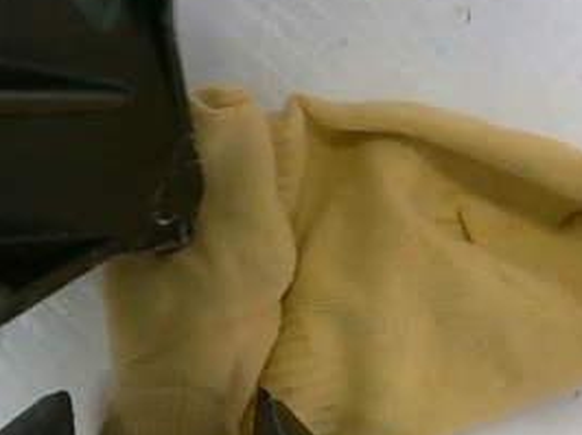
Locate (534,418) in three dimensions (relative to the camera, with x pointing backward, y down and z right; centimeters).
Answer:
(-17.5, 4.0, 4.8)

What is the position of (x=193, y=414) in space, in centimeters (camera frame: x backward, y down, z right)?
(-14.4, 3.4, -1.7)

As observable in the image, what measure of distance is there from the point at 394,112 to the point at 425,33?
0.093ft

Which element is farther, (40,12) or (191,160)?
(191,160)

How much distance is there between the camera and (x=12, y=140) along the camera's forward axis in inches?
3.51

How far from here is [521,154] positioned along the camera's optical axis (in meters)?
0.160

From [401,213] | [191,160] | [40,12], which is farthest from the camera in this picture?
[401,213]

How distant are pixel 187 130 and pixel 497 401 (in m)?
0.075

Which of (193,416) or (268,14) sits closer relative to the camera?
(193,416)

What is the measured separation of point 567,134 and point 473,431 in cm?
6.3

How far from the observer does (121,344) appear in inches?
5.87

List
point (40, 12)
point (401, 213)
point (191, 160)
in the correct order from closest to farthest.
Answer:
point (40, 12) < point (191, 160) < point (401, 213)

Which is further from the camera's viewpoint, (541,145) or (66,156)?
(541,145)

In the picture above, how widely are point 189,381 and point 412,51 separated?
0.083 metres

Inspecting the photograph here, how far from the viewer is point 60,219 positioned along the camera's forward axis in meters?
0.103

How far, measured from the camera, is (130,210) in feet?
0.400

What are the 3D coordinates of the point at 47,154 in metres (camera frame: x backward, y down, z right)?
(-0.096, -0.007, -0.028)

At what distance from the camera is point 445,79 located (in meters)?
0.182

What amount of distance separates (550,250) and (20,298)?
0.345ft

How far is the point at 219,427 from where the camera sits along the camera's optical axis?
0.146 metres

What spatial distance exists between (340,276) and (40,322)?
0.192 ft

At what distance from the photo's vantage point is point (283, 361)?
156 mm

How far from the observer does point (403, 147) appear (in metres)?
0.165
